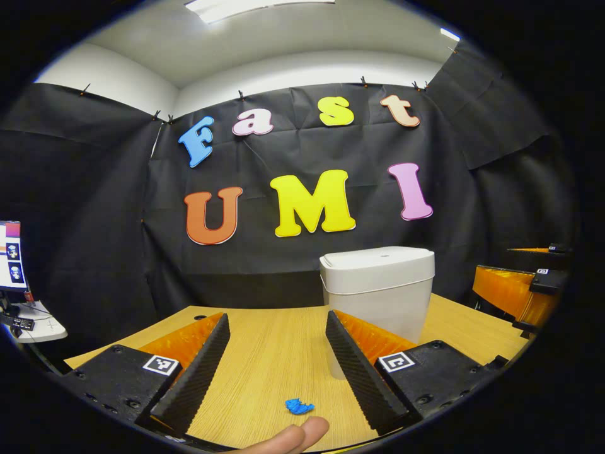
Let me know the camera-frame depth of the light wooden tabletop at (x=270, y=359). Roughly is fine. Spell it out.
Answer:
Fourteen inches
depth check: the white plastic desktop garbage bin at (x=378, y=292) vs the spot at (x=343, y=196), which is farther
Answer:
The spot at (x=343, y=196)
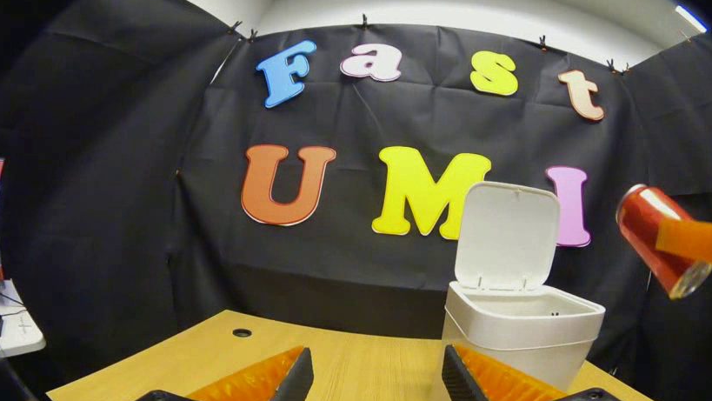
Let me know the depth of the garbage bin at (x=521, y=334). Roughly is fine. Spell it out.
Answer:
Eight inches
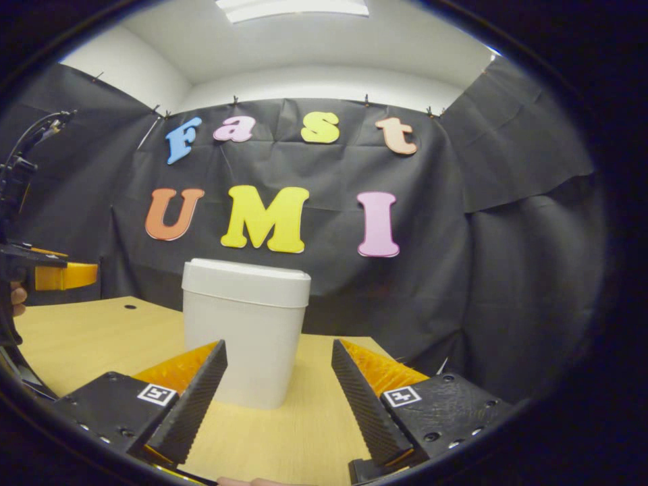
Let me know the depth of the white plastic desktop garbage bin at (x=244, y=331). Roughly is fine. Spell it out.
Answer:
Ten inches
